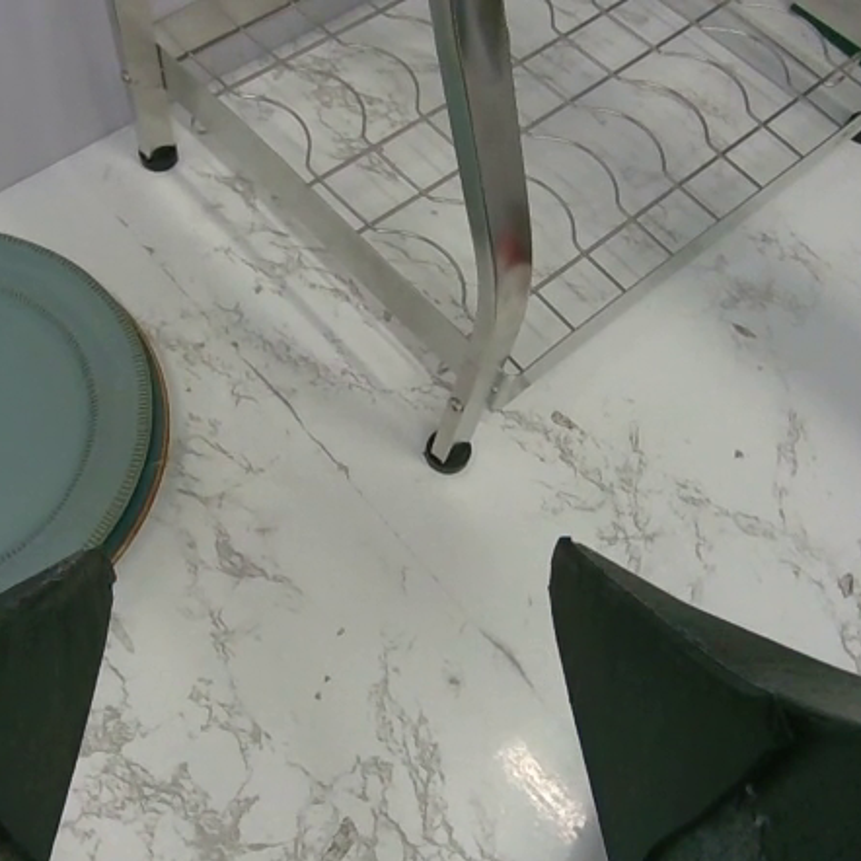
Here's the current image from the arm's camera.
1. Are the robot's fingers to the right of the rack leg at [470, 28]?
No
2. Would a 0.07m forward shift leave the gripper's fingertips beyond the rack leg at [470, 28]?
No
